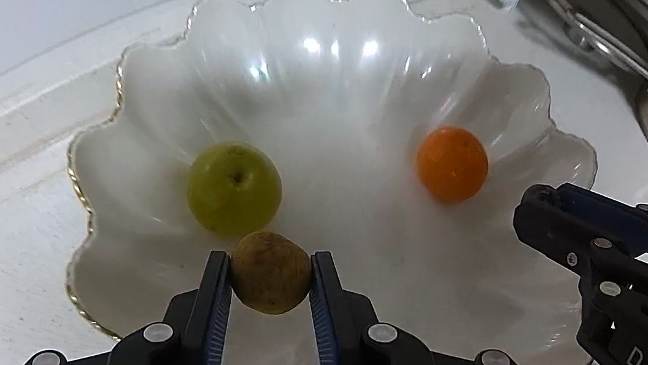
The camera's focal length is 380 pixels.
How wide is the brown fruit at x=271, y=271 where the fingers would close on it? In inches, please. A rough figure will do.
About 1 inch.
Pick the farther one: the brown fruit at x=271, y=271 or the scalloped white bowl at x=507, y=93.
The scalloped white bowl.
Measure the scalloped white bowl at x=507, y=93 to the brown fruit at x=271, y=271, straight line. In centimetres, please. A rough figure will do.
About 21 centimetres.
